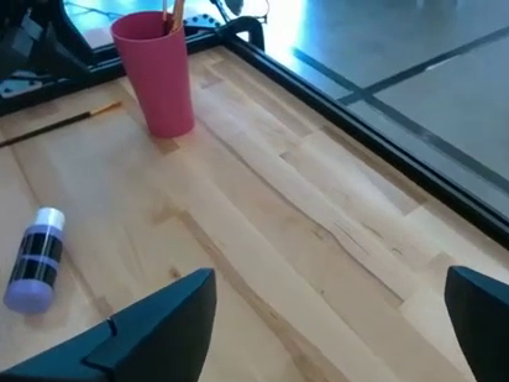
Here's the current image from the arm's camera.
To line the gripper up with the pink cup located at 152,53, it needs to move 17 cm to the left.
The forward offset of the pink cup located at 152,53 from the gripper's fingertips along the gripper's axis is 37 cm.
